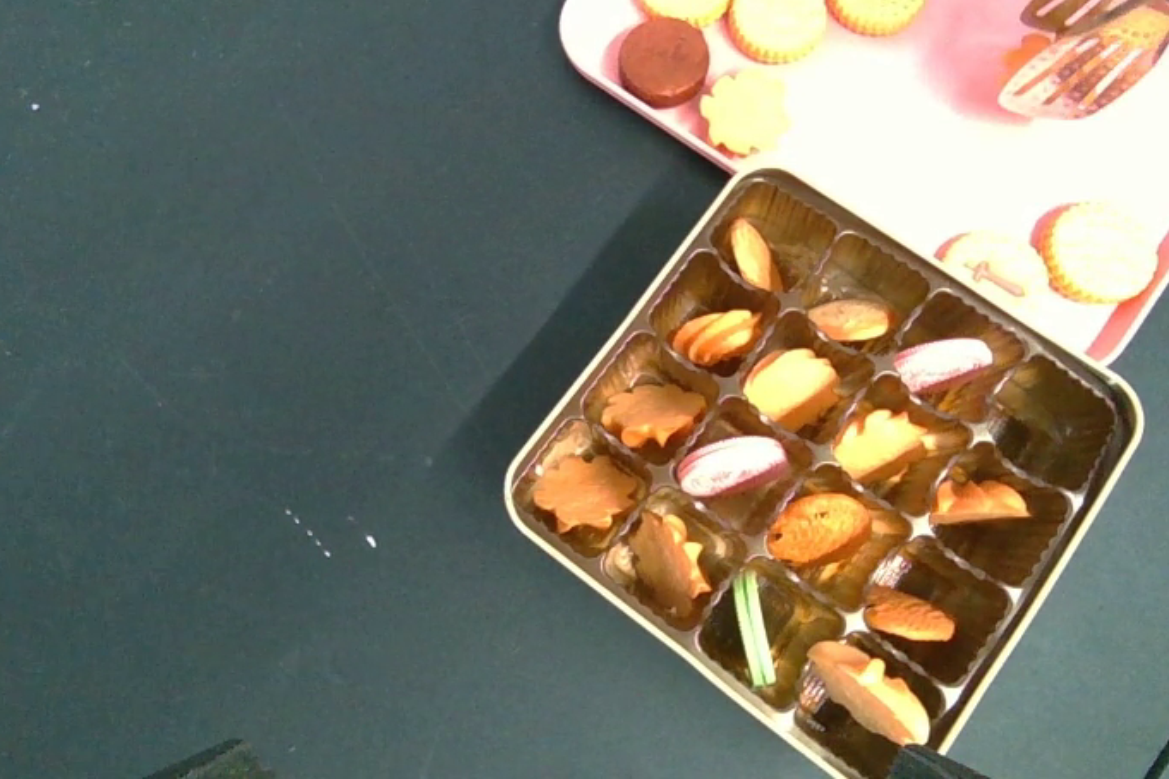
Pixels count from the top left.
1. Which side of the cookies do I nudge, left or right, so it ends up closer to the middle of the image?
right
2. Poking the cookies so it moves away from the image's vertical centre line: right or left side?
left
